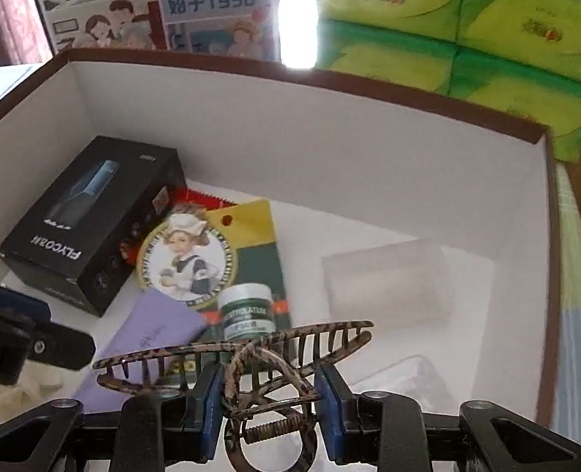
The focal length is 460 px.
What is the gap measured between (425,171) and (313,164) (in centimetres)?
7.5

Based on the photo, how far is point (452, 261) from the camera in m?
0.307

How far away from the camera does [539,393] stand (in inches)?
5.42

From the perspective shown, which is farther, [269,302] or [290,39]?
[290,39]

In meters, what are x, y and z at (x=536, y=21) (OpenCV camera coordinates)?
(0.193, -0.170, 0.305)

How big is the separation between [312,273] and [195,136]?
12.8 cm

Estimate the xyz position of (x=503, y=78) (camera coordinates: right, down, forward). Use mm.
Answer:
(179, -133, 350)

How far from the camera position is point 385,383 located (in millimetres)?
226

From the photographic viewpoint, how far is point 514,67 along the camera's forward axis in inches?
13.37

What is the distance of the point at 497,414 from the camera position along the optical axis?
82 mm

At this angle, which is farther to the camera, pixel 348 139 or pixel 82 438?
pixel 348 139

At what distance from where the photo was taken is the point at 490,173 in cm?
25.8

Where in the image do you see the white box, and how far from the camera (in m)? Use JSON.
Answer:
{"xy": [548, 267], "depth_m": 0.174}

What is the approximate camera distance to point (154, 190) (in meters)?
0.316

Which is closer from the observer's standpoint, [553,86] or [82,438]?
[82,438]

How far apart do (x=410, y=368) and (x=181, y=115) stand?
0.734 ft

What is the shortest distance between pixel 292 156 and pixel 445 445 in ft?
0.811

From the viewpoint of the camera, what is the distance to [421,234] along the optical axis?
32.0 cm
